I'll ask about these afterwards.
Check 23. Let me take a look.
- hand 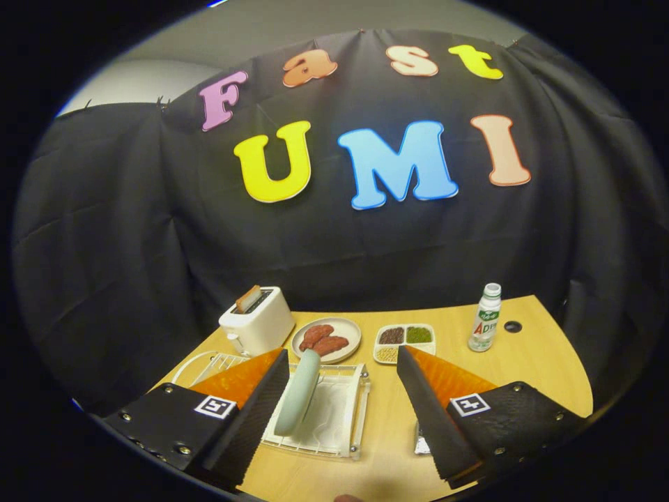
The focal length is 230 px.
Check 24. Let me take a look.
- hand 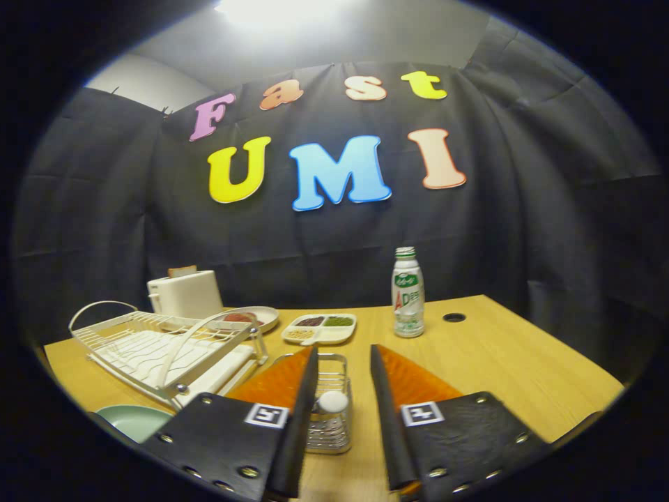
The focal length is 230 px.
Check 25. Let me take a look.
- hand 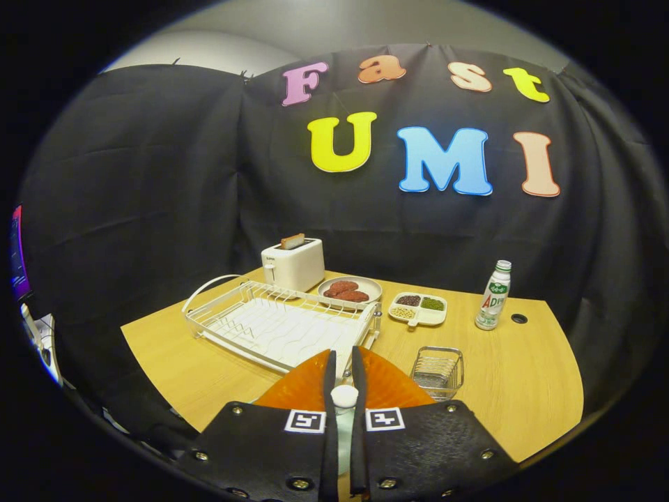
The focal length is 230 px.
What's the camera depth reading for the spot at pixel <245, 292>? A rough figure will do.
70 cm.
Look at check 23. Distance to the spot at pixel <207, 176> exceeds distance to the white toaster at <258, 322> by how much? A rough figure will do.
24 cm.
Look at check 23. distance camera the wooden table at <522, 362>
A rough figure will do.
32 cm.
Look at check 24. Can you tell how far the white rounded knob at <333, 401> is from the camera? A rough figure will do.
7 cm.
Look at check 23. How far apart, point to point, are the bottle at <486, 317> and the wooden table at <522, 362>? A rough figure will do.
18 cm.
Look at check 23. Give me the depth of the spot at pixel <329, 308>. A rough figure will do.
87 cm.
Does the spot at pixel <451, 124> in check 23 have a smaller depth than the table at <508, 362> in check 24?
No.
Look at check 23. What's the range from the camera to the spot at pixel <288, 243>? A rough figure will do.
81 cm.
